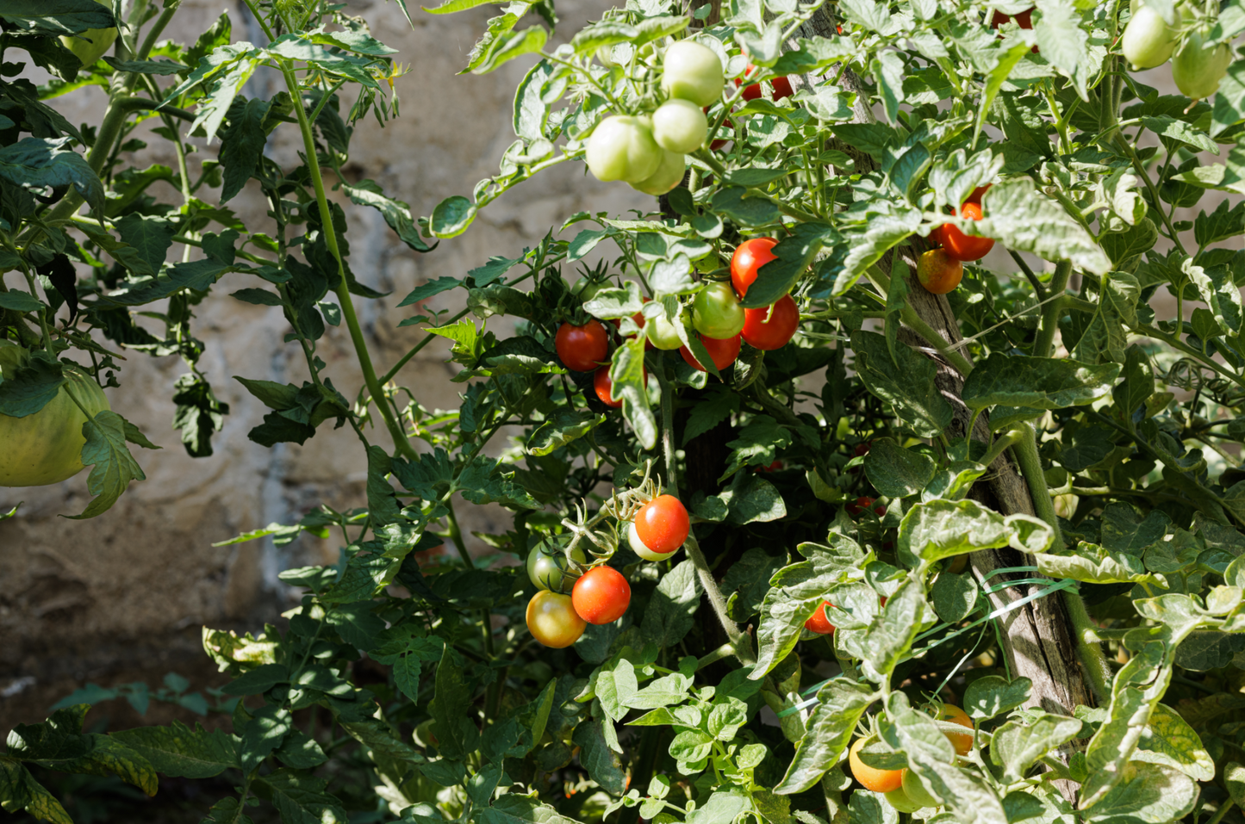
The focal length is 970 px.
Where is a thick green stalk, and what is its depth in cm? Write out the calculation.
Pixel: (341, 273)
Opposite edges: (282, 64), (401, 452)
Size in the image = sqrt((401 - 282)^2 + (452 - 64)^2) = 406 px
Actual size ≈ 27.2 cm
Depth = focal length * actual size / size in the image = 970 * 27.2 / 406 = 65.0 cm
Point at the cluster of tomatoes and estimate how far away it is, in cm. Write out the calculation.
Pixel: (600, 579)
Opposite edges: (528, 628), (686, 509)
Size in the image = sqrt((686 - 528)^2 + (628 - 509)^2) = 198 px
Actual size ≈ 10.7 cm
Depth = focal length * actual size / size in the image = 970 * 10.7 / 198 = 52.4 cm
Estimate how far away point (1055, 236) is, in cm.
36.6
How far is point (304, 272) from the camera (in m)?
0.640
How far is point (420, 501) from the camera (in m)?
0.586
